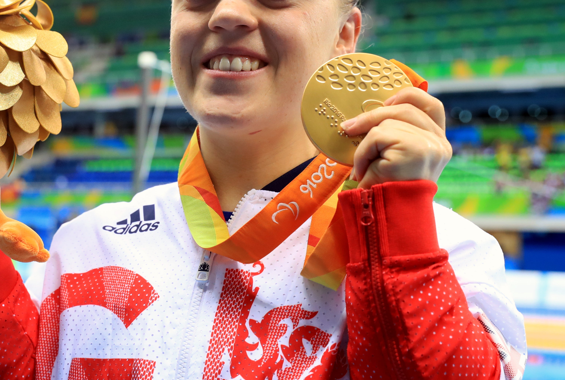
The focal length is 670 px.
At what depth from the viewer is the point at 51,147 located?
15423 millimetres

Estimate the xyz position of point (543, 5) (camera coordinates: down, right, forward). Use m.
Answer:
(-3.46, 4.83, 13.06)

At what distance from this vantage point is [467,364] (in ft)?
2.24

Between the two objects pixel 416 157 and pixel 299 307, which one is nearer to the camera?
pixel 416 157

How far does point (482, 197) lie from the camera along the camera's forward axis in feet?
34.2

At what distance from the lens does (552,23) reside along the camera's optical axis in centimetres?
1259

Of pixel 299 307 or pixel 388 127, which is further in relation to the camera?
pixel 299 307

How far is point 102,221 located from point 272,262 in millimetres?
296

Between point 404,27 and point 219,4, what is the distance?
13.5 meters

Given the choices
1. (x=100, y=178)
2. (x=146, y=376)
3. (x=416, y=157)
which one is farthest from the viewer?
(x=100, y=178)

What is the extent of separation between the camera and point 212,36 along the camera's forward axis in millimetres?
834

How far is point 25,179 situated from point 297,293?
13807mm

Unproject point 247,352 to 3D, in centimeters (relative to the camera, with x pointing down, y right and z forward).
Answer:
(19, -4, 81)

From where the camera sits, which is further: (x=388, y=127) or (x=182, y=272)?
(x=182, y=272)

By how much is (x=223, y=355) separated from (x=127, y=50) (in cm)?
1600

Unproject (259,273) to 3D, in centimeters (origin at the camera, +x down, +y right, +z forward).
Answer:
(11, -3, 86)

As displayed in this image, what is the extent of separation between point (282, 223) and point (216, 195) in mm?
130

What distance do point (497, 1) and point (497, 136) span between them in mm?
2928

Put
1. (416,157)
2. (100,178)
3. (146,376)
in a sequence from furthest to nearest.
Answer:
(100,178), (146,376), (416,157)

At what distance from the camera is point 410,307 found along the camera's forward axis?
65cm

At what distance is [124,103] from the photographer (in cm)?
1429

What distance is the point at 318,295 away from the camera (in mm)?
832

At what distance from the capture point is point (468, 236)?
0.83 metres
